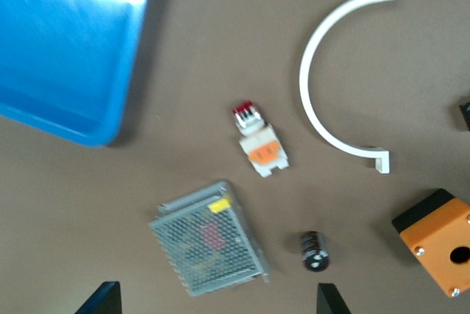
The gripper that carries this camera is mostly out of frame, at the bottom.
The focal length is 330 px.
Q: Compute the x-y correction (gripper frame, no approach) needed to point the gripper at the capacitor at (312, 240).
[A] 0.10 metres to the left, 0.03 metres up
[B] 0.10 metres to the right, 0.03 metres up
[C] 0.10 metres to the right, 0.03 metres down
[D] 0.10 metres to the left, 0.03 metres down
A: [C]
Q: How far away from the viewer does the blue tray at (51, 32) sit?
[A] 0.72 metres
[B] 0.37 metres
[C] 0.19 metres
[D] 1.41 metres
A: [B]
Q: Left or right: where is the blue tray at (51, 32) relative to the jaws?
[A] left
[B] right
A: [A]
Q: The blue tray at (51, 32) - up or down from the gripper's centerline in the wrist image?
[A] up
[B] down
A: [A]
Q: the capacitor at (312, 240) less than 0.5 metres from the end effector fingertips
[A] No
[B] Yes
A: [B]
